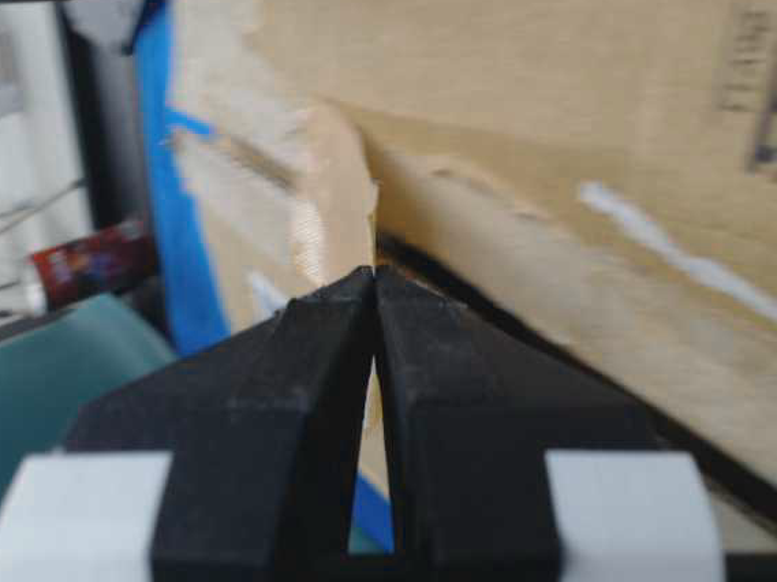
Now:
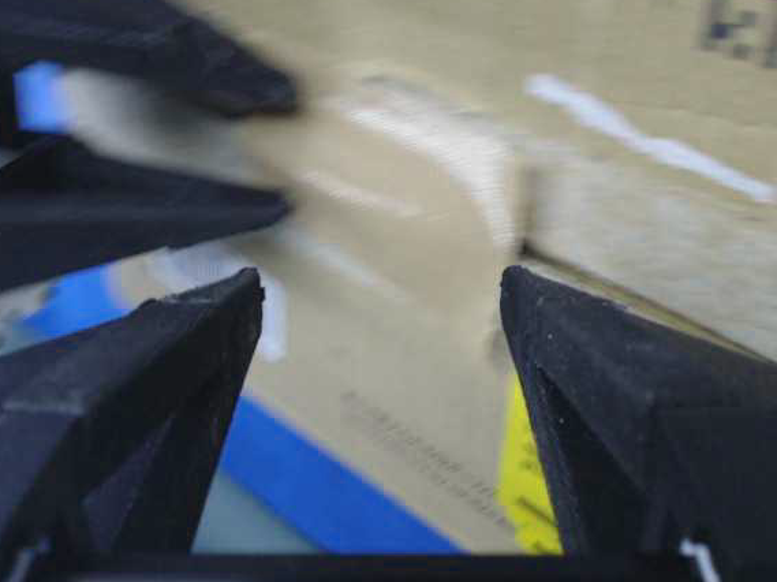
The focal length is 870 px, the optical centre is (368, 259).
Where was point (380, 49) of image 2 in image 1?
[449, 144]
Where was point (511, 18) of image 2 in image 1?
[567, 124]
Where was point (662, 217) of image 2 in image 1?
[699, 339]
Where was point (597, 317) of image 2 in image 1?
on the gripper
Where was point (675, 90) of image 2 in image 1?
[717, 211]
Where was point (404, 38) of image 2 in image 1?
[471, 135]
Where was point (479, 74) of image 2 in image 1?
[536, 176]
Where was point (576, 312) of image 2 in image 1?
on the gripper
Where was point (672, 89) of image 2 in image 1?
[714, 209]
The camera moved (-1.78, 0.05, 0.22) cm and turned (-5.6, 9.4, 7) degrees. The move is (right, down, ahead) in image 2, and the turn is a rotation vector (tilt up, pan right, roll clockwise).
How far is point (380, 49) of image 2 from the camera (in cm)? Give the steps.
In image 1: (449, 144)
Lens distortion: small
With the camera's turn undone = (449, 144) rotated by (5.6, -9.4, -7) degrees = (286, 56)
Parallax in x = 286 − 380 = -94 px
Pixels from centre = 286 − 368 = -82 px
Depth = (focal length × move right − pixels from centre × move ahead) / parallax = (870 × (-1.78) − (-82) × 0.22) / (-94) = (-1548.6 − (-18.04)) / (-94) = -1530.56 / (-94) = 16.3 cm
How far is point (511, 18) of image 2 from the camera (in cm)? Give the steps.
In image 1: (567, 124)
Lens distortion: small
With the camera's turn undone = (567, 124) rotated by (5.6, -9.4, -7) degrees = (401, 25)
Parallax in x = 401 − 511 = -110 px
Pixels from centre = 401 − 368 = 33 px
Depth = (focal length × move right − pixels from centre × move ahead) / parallax = (870 × (-1.78) − 33 × 0.22) / (-110) = (-1548.6 − 7.26) / (-110) = -1555.86 / (-110) = 14.1 cm
